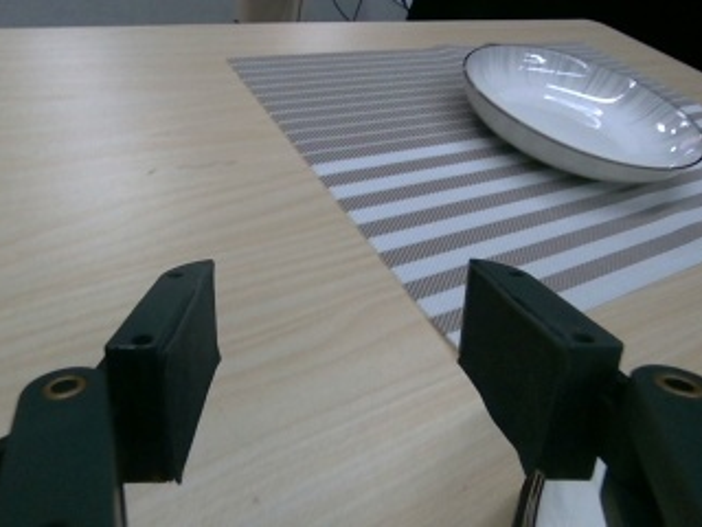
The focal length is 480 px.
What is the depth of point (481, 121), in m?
0.380
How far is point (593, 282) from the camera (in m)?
0.267
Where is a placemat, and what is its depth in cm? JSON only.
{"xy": [448, 200], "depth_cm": 29.7}
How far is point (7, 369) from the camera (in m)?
0.178
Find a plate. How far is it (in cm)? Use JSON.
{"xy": [571, 110], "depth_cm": 41.5}
